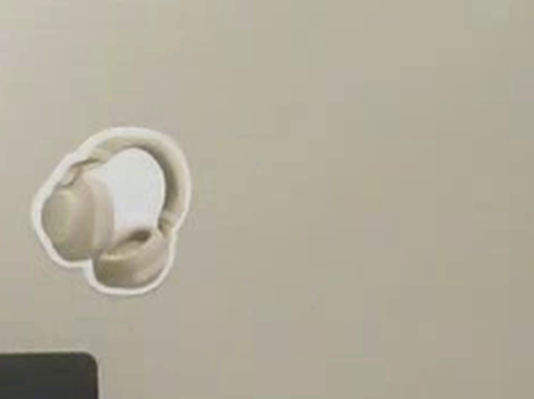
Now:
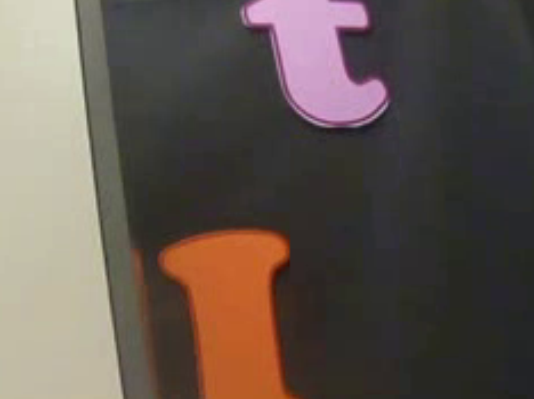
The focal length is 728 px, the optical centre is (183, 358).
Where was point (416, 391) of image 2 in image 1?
out of view
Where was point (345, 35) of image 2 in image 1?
out of view
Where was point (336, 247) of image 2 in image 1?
out of view
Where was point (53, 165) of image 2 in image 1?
out of view
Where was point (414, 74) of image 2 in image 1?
out of view
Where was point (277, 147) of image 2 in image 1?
out of view
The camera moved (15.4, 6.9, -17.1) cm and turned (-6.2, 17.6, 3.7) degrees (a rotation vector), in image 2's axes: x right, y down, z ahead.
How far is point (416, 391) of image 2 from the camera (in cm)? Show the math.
Same point in image 1: out of view, so can't triangulate
Depth ≈ 101.5 cm
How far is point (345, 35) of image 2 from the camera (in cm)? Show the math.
Same point in image 1: out of view, so can't triangulate
Depth ≈ 103.2 cm
